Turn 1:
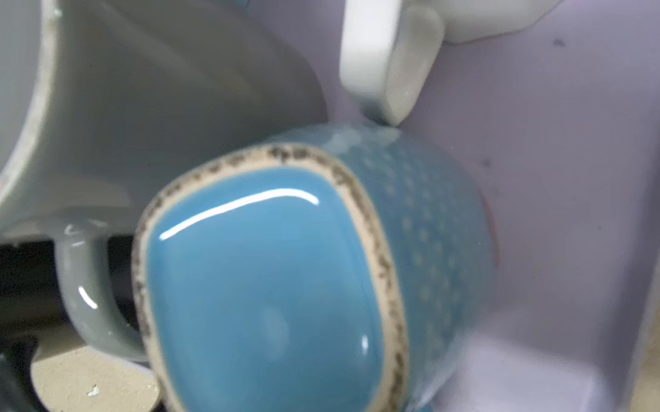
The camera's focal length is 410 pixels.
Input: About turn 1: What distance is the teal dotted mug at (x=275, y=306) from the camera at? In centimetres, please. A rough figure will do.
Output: 7 centimeters
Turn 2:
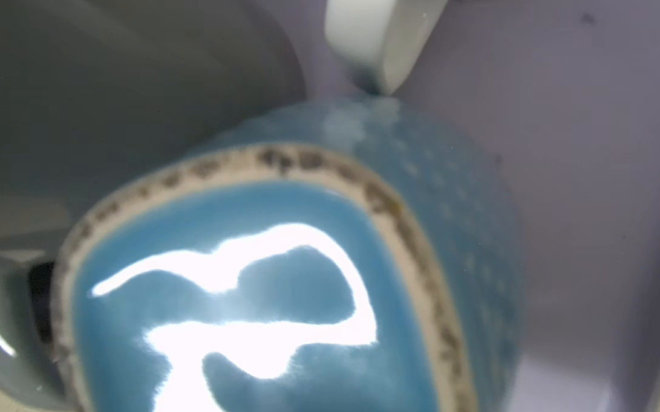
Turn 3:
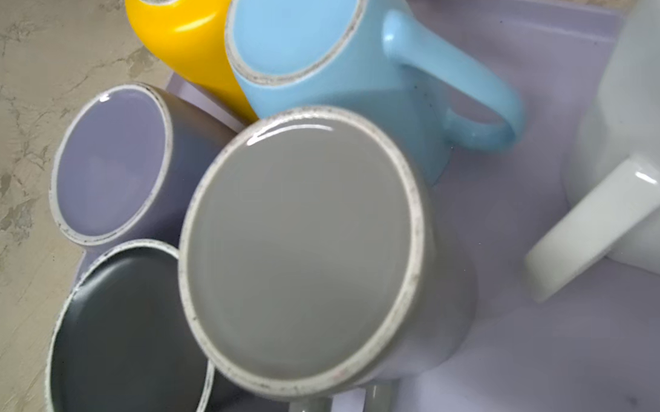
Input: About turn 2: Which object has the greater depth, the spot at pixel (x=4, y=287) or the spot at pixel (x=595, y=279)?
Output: The spot at pixel (x=595, y=279)
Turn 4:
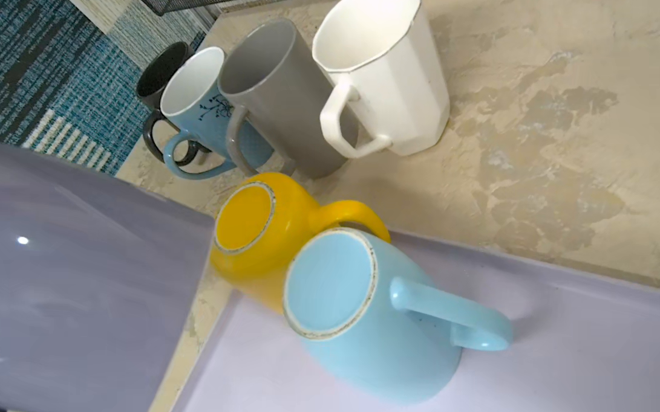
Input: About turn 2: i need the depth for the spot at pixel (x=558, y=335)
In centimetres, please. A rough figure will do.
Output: 13 centimeters
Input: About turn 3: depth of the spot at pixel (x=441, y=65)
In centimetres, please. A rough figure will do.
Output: 15 centimeters
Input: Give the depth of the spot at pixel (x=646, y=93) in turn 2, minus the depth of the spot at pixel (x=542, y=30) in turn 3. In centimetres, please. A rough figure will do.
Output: -10 centimeters
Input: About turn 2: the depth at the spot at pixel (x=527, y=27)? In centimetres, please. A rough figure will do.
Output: 13 centimeters
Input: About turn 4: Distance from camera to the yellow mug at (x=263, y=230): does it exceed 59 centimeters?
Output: No
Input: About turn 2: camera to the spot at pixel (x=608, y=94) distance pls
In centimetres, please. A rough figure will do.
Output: 12 centimeters
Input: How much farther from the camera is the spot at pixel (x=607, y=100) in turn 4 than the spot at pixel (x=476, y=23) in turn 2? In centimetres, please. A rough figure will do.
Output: 16 centimeters
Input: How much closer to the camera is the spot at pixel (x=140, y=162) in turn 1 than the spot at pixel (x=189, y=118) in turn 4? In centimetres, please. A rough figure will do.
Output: 30 centimeters
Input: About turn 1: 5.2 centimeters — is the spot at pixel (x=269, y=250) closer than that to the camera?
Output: No
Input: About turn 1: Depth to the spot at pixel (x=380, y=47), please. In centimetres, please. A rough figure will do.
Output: 10 centimeters
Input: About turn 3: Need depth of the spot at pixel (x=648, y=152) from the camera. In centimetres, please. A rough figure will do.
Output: 10 centimeters
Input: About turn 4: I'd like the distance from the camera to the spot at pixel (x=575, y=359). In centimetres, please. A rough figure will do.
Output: 22 centimeters
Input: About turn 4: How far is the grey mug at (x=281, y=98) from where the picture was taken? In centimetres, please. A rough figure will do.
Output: 33 centimeters
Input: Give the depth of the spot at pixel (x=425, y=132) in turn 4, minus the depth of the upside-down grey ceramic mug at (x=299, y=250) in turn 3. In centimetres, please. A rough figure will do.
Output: 21 centimeters
